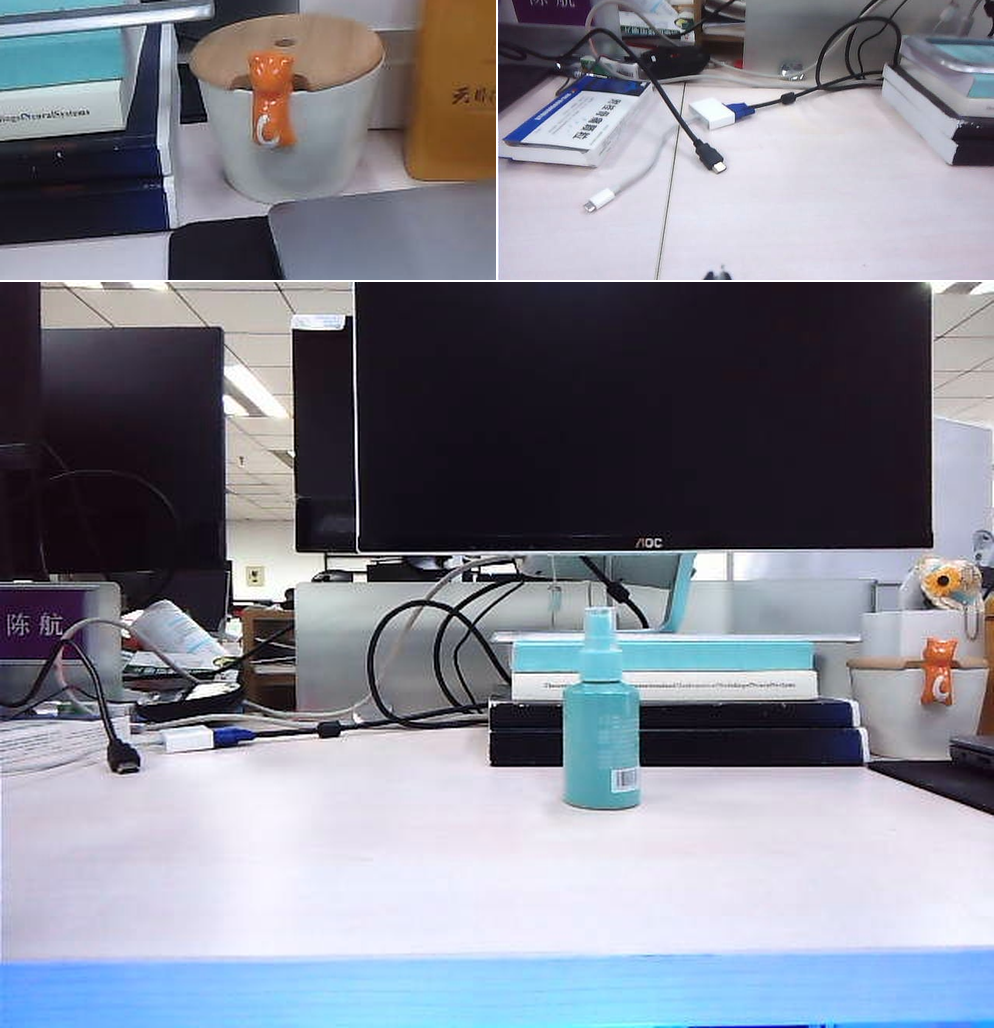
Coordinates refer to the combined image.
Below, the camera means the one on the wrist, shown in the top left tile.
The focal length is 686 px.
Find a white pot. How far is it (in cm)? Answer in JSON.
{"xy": [285, 111], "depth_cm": 33.8}
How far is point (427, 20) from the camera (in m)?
0.338
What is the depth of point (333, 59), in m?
0.371
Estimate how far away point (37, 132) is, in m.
0.383
